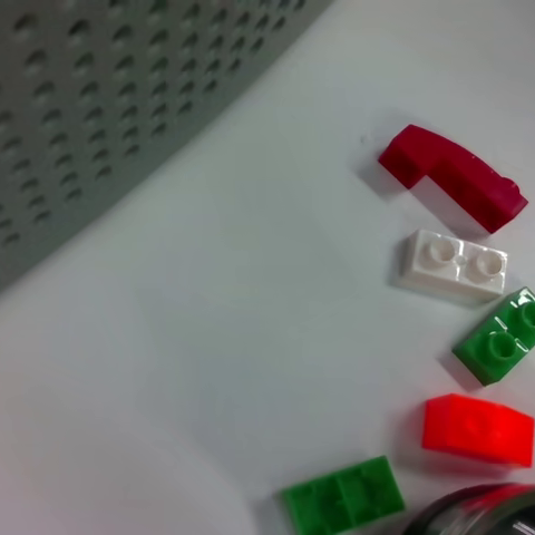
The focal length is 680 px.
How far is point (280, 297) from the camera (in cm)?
22.6
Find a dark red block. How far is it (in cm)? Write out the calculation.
Pixel: (419, 153)
Endpoints: (390, 143), (518, 212)
Size in pixels = sqrt((518 - 390)^2 + (212 - 143)^2) = 145 px
Real size ≈ 4.8 cm
Distance from the camera = focal length * real size / size in pixels = 680 * 4.8 / 145 = 22.5 cm
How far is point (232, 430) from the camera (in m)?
0.212
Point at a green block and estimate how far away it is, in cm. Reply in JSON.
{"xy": [521, 322], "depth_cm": 22.2}
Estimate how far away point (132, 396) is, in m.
0.211
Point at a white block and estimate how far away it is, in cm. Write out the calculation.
Pixel: (447, 266)
Endpoints: (407, 255), (504, 282)
Size in pixels = sqrt((504 - 407)^2 + (282 - 255)^2) = 101 px
Real size ≈ 3.2 cm
Distance from the camera = focal length * real size / size in pixels = 680 * 3.2 / 101 = 21.5 cm
